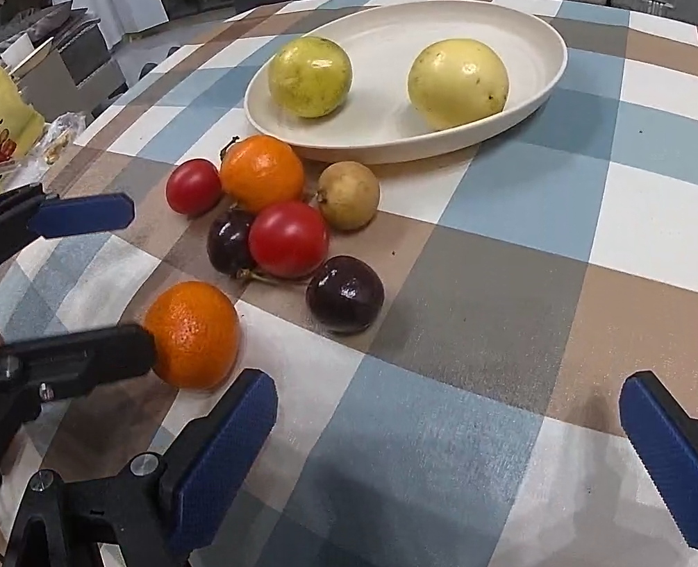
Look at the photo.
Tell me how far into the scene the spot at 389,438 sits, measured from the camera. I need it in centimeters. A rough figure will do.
13
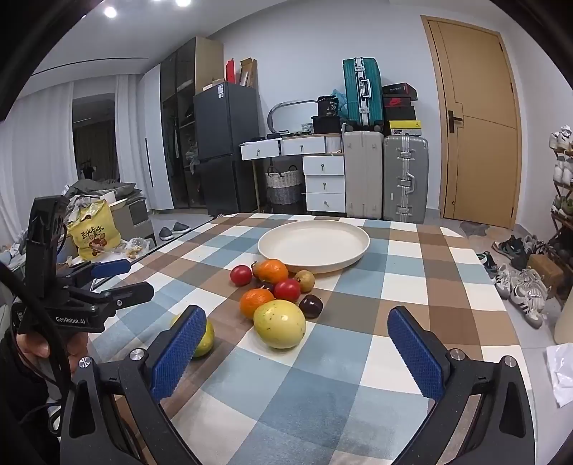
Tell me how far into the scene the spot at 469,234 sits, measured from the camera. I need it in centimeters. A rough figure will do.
141
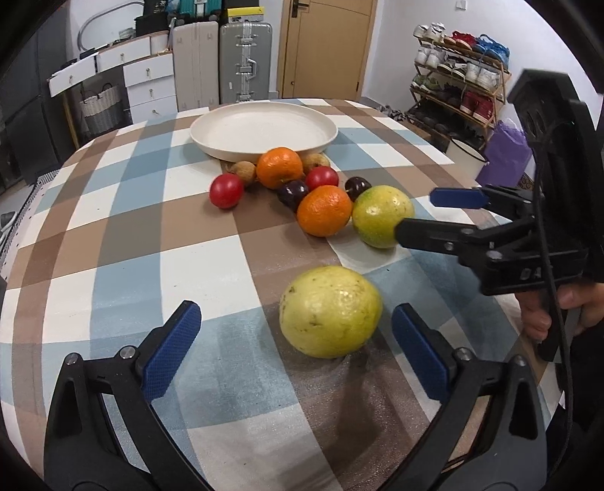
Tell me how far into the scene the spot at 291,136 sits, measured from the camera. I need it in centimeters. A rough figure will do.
31
